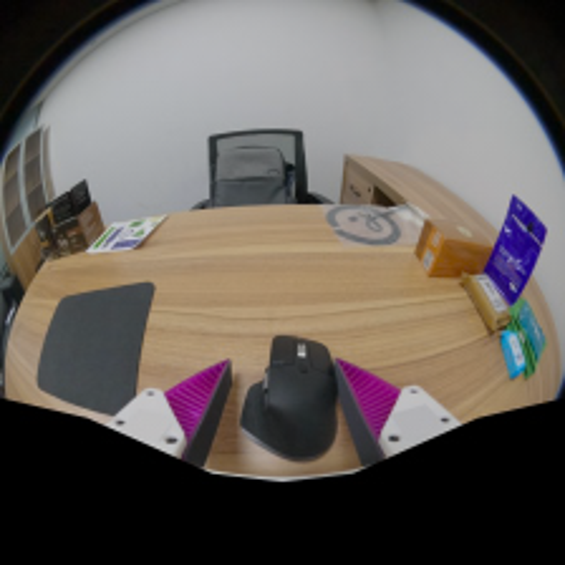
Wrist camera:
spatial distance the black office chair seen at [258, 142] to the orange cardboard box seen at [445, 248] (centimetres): 87.0
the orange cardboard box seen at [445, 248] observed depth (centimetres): 26.8
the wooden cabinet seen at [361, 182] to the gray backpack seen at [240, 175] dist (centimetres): 53.6
